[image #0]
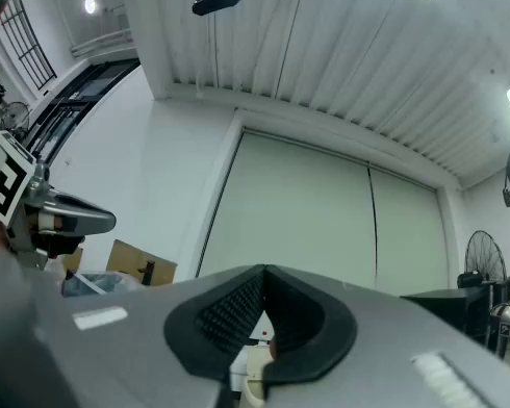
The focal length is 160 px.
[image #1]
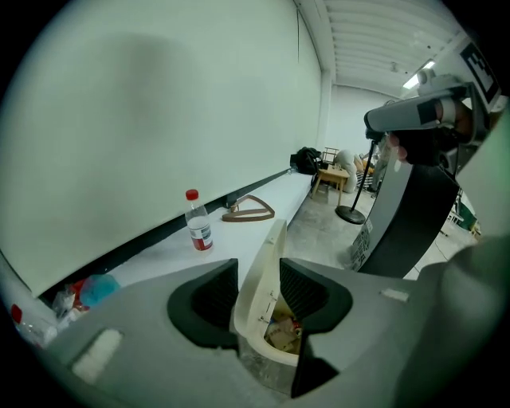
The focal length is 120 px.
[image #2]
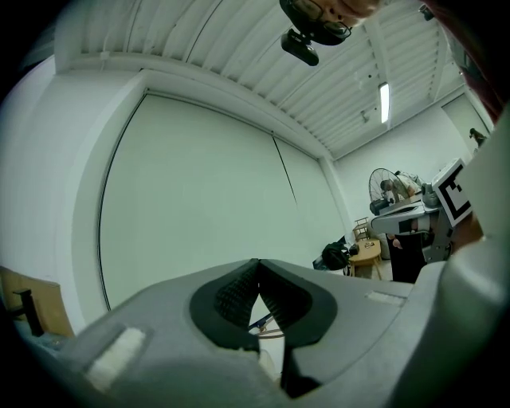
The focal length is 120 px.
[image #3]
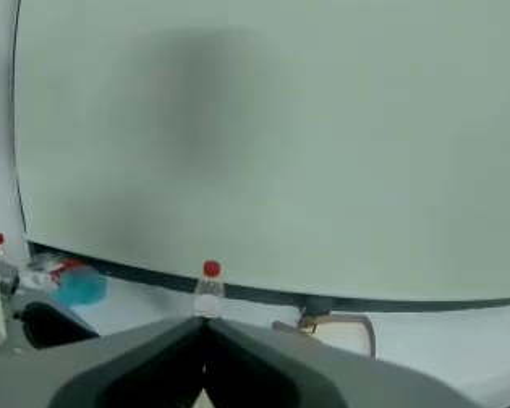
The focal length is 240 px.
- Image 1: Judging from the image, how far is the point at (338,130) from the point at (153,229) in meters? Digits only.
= 3.92
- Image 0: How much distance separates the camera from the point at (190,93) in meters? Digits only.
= 1.54
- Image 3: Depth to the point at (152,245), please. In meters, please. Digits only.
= 0.55
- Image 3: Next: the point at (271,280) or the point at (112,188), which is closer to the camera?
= point at (112,188)
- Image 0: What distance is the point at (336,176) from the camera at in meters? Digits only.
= 1.64
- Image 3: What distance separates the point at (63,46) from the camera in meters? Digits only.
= 0.39
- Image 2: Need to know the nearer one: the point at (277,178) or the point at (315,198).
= point at (277,178)
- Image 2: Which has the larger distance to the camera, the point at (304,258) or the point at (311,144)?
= point at (311,144)
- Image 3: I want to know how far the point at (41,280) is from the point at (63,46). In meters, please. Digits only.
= 0.64
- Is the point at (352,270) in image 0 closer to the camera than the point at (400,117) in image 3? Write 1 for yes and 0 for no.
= 0
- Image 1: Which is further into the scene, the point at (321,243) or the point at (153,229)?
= point at (321,243)
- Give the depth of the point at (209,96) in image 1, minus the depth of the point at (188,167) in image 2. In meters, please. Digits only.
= -0.45
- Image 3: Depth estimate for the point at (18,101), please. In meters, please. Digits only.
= 0.42
